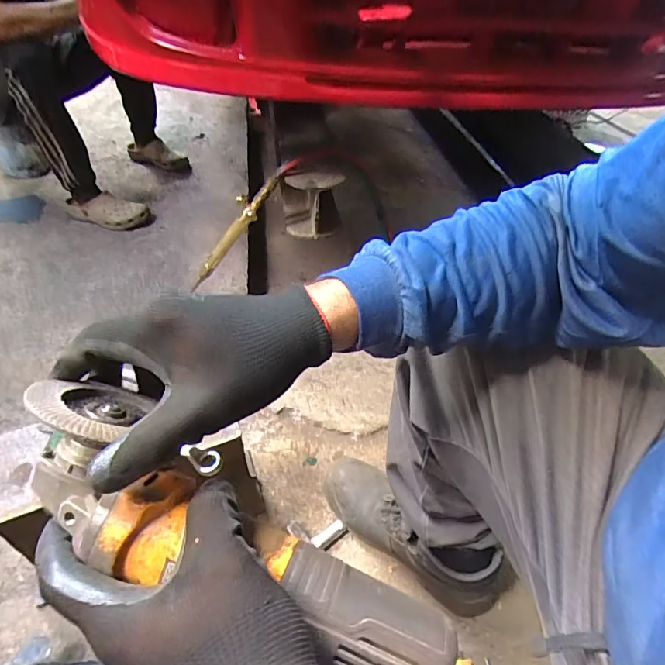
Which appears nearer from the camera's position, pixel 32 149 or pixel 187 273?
pixel 187 273

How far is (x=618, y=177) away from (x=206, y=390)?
0.292m

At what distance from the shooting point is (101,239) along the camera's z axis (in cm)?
128.4

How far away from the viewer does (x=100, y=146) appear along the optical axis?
5.557 ft

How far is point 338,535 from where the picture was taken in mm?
742

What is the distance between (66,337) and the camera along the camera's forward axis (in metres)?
1.014

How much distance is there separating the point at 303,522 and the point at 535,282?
1.988 feet

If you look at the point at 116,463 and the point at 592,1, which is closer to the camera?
the point at 116,463

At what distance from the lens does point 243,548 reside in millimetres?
222

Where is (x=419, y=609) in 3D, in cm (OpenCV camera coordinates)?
(4.9, 15.6, 25.2)

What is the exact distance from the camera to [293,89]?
0.738 meters

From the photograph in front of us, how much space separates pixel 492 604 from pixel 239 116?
195.0 cm

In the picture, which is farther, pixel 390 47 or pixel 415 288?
pixel 390 47

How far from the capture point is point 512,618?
67.3cm

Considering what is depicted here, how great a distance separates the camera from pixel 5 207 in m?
1.335

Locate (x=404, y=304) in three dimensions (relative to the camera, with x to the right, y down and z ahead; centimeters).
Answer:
(4.9, -1.9, 30.0)

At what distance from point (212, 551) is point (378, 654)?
0.103 m

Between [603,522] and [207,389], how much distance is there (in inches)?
12.19

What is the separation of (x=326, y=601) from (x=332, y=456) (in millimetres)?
629

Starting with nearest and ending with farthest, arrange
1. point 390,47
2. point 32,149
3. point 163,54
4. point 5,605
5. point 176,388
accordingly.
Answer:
point 176,388, point 5,605, point 163,54, point 390,47, point 32,149

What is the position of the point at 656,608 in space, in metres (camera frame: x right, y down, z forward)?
(0.189, 0.161, 0.261)

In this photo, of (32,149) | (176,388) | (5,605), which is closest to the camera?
(176,388)

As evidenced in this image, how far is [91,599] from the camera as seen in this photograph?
22.1 cm
